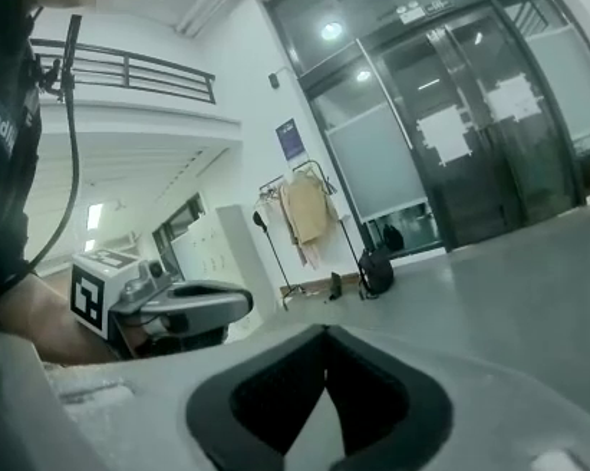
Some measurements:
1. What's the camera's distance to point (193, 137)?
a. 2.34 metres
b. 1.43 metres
a.
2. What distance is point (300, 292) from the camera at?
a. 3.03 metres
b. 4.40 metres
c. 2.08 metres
a.
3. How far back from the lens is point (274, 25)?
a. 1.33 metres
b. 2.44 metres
b.
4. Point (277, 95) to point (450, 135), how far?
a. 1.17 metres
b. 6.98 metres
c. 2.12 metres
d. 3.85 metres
c.
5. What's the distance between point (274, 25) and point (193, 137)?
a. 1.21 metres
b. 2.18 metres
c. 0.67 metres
b.
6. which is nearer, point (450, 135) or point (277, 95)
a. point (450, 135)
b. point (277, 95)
a.
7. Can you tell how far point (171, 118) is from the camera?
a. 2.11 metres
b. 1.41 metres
a.
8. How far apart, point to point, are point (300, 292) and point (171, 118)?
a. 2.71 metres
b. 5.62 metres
a.
